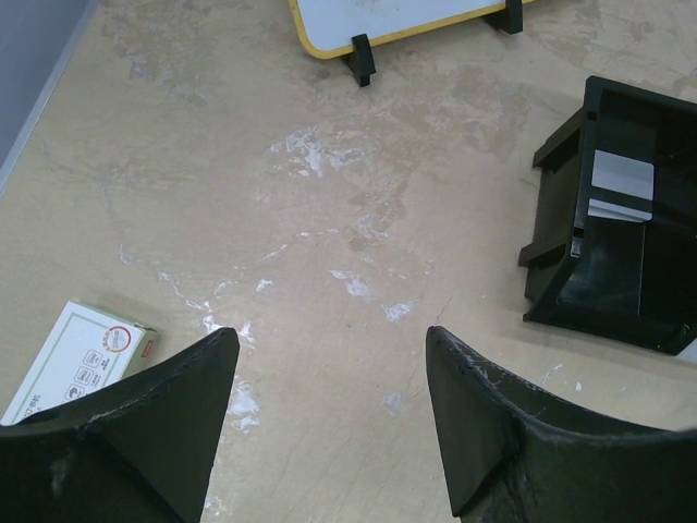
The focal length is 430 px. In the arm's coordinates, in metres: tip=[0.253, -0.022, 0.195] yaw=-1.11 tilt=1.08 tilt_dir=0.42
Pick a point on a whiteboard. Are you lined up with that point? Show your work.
Whiteboard: at (403, 16)
Where the gripper would land if it went straight down: (323, 355)
Offset right in the picture ~ 0.062 m
Offset up in the picture ~ 0.276 m
Picture right, in the arm's axes = (cos(yaw), sin(yaw)) = (cos(-1.11), sin(-1.11)) = (0.445, -0.896)
Picture up, in the arm's axes = (-sin(yaw), cos(yaw)) = (0.896, 0.445)
Move = offset right * picture right + offset up * picture up = 0.062 * (0.445, -0.896) + 0.276 * (0.896, 0.445) = (0.275, 0.067) m
Goal = tip + move = (0.253, -0.022) + (0.275, 0.067) = (0.528, 0.045) m
Distance to move = sqrt(0.275**2 + 0.067**2) = 0.283 m
Lined up (within 0.02 m)? 0.283 >= 0.02, so no
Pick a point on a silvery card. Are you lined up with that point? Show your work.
Silvery card: at (621, 185)
Where the gripper would land if it went straight down: (323, 355)
Offset right in the picture ~ 0.255 m
Offset up in the picture ~ 0.142 m
Picture right, in the arm's axes = (cos(yaw), sin(yaw)) = (cos(-1.11), sin(-1.11)) = (0.445, -0.896)
Picture up, in the arm's axes = (-sin(yaw), cos(yaw)) = (0.896, 0.445)
Move = offset right * picture right + offset up * picture up = 0.255 * (0.445, -0.896) + 0.142 * (0.896, 0.445) = (0.241, -0.165) m
Goal = tip + move = (0.253, -0.022) + (0.241, -0.165) = (0.494, -0.187) m
Distance to move = sqrt(0.241**2 + (-0.165)**2) = 0.292 m
Lined up (within 0.02 m)? 0.292 >= 0.02, so no
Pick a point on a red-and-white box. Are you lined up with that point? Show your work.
Red-and-white box: at (76, 360)
Where the gripper would land if it went straight down: (323, 355)
Offset right in the picture ~ -0.162 m
Offset up in the picture ~ -0.004 m
Picture right, in the arm's axes = (cos(yaw), sin(yaw)) = (cos(-1.11), sin(-1.11)) = (0.445, -0.896)
Picture up, in the arm's axes = (-sin(yaw), cos(yaw)) = (0.896, 0.445)
Move = offset right * picture right + offset up * picture up = -0.162 * (0.445, -0.896) + (-0.004) * (0.896, 0.445) = (-0.076, 0.143) m
Goal = tip + move = (0.253, -0.022) + (-0.076, 0.143) = (0.177, 0.121) m
Distance to move = sqrt((-0.076)**2 + 0.143**2) = 0.162 m
Lined up (within 0.02 m)? 0.162 >= 0.02, so no
